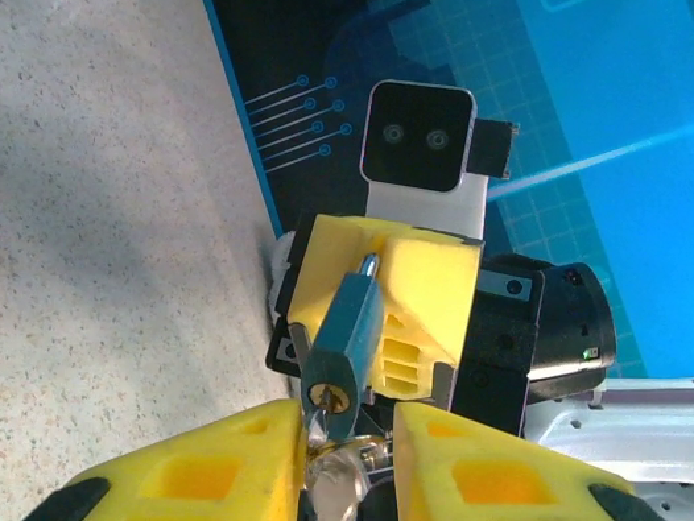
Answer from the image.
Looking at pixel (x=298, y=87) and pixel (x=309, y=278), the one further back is pixel (x=298, y=87).
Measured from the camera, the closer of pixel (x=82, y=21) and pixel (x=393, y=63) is pixel (x=82, y=21).
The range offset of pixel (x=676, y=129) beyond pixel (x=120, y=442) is 0.35 m.
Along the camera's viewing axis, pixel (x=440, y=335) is 0.13 m out.
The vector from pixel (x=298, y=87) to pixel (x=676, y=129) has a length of 0.51 m.
